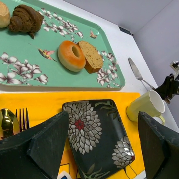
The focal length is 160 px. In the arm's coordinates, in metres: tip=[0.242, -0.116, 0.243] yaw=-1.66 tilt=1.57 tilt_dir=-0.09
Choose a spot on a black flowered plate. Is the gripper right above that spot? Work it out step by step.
Black flowered plate: at (97, 140)
Where the gripper would land: (21, 166)
Gap right in the picture ≈ 0.159 m
Gap up in the picture ≈ 0.095 m
Picture right, in the arm's axes = (cos(yaw), sin(yaw)) = (cos(-1.66), sin(-1.66)) = (-0.089, -0.996)
Picture up, in the arm's axes = (-sin(yaw), cos(yaw)) = (0.996, -0.089)
Move = gap right · picture right + gap up · picture up = 0.159 · (-0.089, -0.996) + 0.095 · (0.996, -0.089) = (0.080, -0.167) m
Target = tip + move = (0.242, -0.116) + (0.080, -0.167) = (0.322, -0.283) m
Length of the move = √(0.080² + (-0.167)²) = 0.185 m
Lined up (within 0.02 m)? 0.185 ≥ 0.02, so no
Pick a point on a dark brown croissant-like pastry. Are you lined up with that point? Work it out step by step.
Dark brown croissant-like pastry: at (26, 20)
Where the gripper would land: (21, 166)
Gap right in the picture ≈ -0.109 m (as if seen from straight overhead; perspective puts the point's pixel right of the landing spot)
Gap up in the picture ≈ 0.314 m
Picture right, in the arm's axes = (cos(yaw), sin(yaw)) = (cos(-1.66), sin(-1.66)) = (-0.089, -0.996)
Picture up, in the arm's axes = (-sin(yaw), cos(yaw)) = (0.996, -0.089)
Move = gap right · picture right + gap up · picture up = -0.109 · (-0.089, -0.996) + 0.314 · (0.996, -0.089) = (0.322, 0.081) m
Target = tip + move = (0.242, -0.116) + (0.322, 0.081) = (0.564, -0.035) m
Length of the move = √(0.322² + 0.081²) = 0.332 m
Lined up (within 0.02 m)? 0.332 ≥ 0.02, so no
